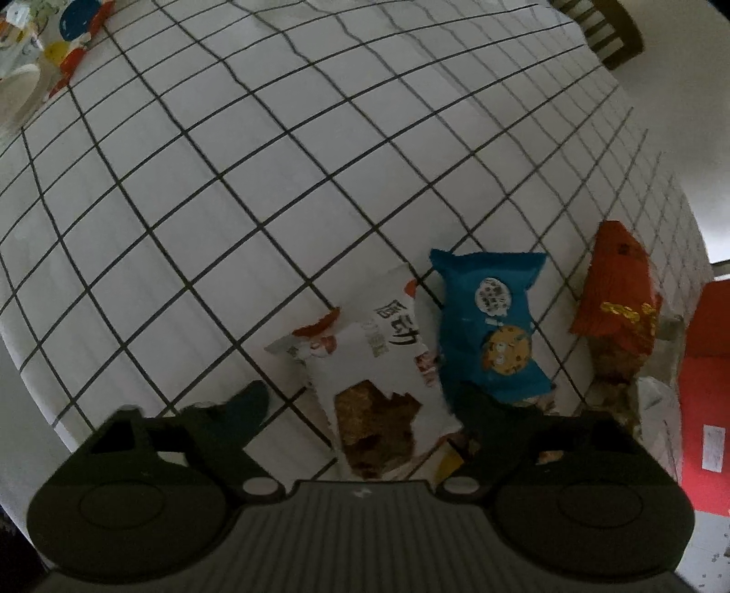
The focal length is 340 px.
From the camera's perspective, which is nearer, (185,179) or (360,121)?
(185,179)

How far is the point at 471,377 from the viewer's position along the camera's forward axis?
15.7cm

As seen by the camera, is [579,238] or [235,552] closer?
[235,552]

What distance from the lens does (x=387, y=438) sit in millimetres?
135

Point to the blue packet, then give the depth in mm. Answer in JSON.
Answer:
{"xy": [493, 319], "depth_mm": 157}

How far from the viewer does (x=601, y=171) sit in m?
0.227

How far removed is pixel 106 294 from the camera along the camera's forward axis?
127mm

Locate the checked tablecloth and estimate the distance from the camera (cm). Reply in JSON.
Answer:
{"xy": [283, 192], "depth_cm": 15.3}

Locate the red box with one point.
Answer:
[703,388]

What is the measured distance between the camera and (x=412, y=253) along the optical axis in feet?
0.549

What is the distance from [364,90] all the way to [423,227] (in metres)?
0.091

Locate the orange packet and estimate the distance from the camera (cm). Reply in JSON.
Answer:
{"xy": [615, 297], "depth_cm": 16.3}

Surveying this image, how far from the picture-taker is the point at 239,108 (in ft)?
0.494

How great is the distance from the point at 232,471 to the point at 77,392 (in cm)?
12.0

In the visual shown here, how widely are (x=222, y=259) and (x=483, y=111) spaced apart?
0.623 feet

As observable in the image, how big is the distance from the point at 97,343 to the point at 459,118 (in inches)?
9.36

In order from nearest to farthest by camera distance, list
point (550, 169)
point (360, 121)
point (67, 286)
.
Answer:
1. point (67, 286)
2. point (360, 121)
3. point (550, 169)

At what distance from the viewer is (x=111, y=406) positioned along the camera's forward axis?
4.83 inches

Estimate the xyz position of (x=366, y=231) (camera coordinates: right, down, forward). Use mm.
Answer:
(3, -36, 162)

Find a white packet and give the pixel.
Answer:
[378,370]

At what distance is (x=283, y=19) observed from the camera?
162 millimetres

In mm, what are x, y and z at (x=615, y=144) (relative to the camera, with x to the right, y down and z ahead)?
(258, -163, 244)
